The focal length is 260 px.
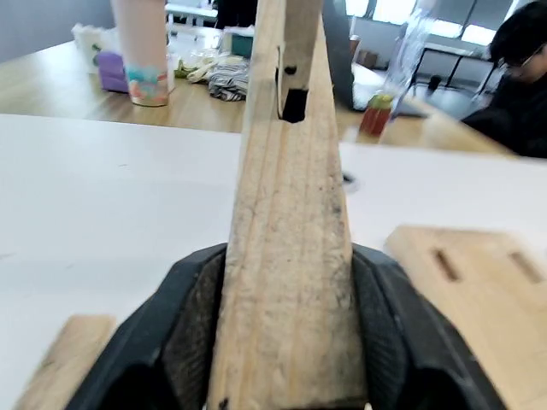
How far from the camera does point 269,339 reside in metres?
0.071

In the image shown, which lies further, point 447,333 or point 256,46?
point 256,46

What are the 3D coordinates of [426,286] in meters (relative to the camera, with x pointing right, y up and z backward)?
(0.107, -0.045, -0.191)

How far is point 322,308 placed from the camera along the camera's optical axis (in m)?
0.076

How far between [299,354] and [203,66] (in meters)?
0.702

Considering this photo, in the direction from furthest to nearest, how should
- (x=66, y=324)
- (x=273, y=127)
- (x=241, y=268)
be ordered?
(x=66, y=324)
(x=273, y=127)
(x=241, y=268)

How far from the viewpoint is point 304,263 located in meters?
0.083

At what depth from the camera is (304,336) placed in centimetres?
7.2

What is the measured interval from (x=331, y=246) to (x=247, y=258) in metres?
0.028

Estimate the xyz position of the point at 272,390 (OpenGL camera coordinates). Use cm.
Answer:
(-0.2, -4.1, -6.5)

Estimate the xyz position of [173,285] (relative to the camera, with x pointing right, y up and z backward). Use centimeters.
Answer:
(-2.8, -1.5, -6.6)

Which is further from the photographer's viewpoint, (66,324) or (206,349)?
(66,324)

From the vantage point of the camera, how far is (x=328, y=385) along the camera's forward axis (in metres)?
0.067

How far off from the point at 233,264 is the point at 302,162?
5.0 cm

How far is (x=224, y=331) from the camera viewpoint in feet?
0.234

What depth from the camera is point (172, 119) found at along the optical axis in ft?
1.399

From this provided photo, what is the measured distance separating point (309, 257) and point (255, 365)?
0.035 meters

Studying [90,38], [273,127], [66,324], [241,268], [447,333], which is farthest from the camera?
[90,38]

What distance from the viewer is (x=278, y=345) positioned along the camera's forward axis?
0.230ft

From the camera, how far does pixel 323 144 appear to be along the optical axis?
10.9 centimetres

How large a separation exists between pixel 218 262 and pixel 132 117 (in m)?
0.432

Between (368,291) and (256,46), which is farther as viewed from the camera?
(256,46)

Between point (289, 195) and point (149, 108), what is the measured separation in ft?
1.499
